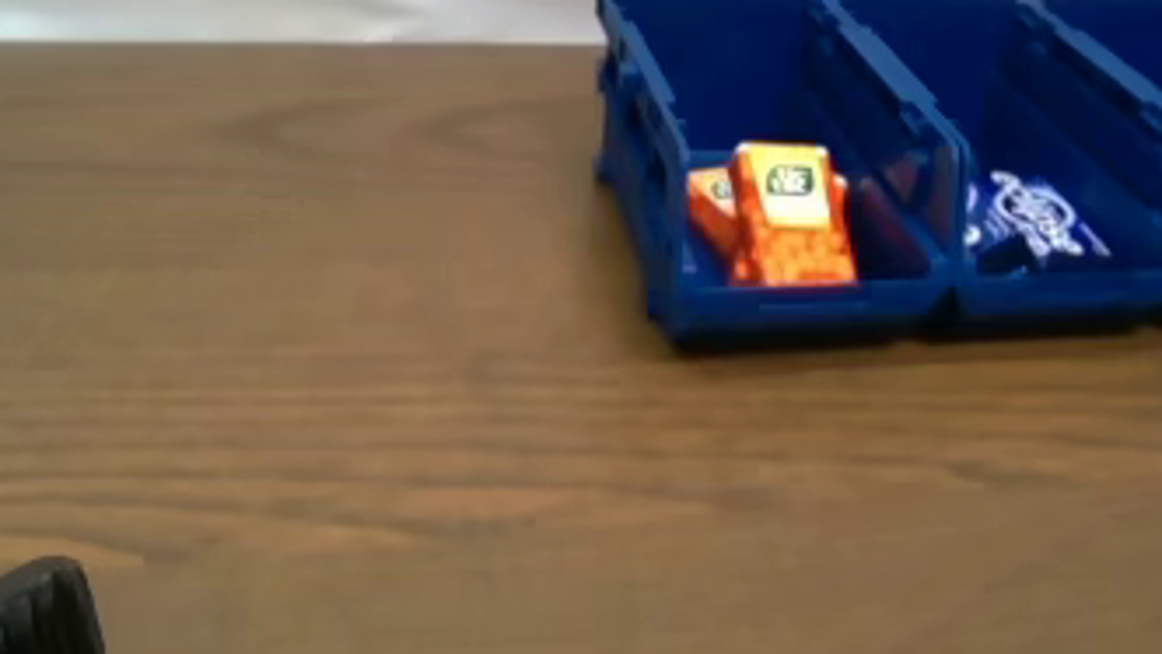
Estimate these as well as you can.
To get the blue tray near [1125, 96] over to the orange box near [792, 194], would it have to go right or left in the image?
left
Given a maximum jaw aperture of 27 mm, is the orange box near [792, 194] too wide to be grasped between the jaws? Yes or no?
yes
